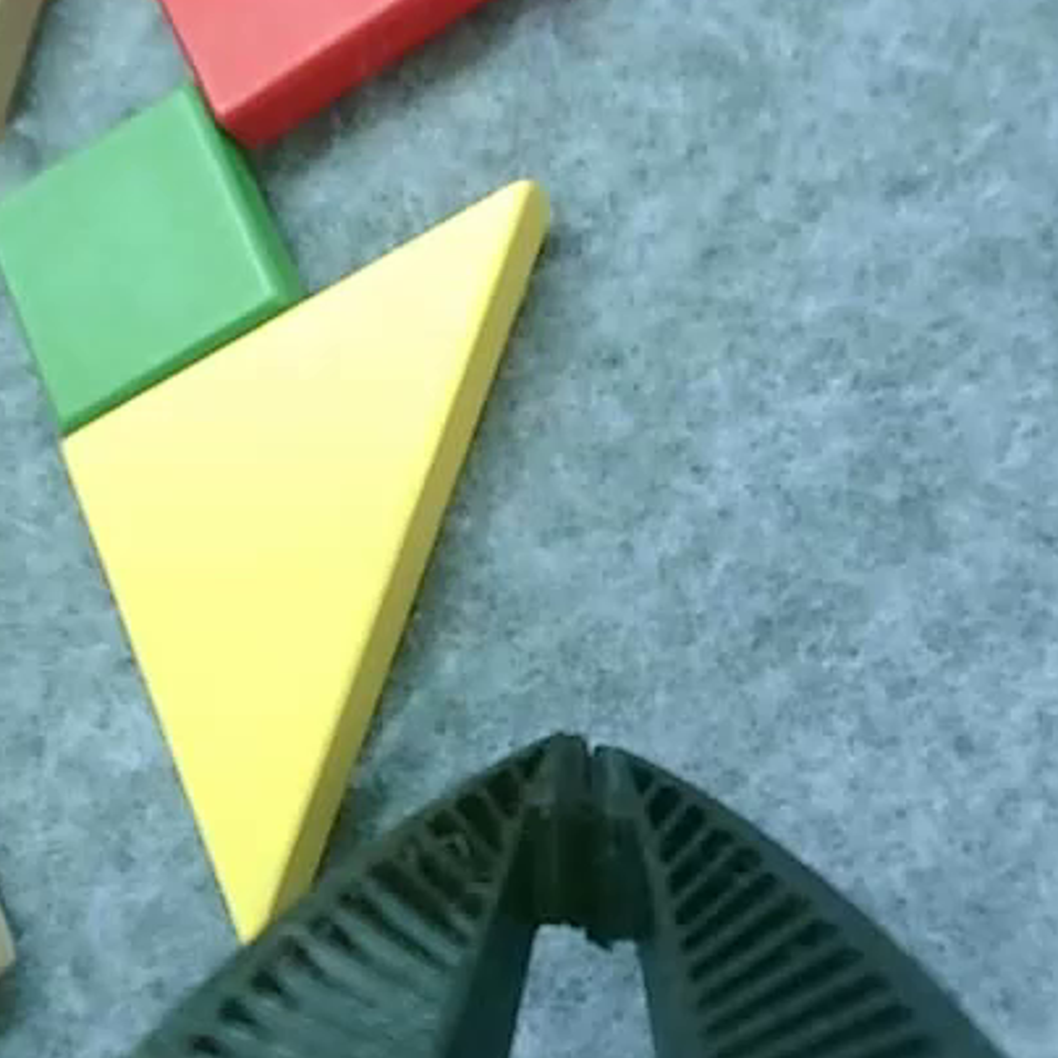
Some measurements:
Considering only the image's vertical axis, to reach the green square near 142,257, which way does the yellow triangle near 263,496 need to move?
Up
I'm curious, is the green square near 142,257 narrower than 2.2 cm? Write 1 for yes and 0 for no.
0
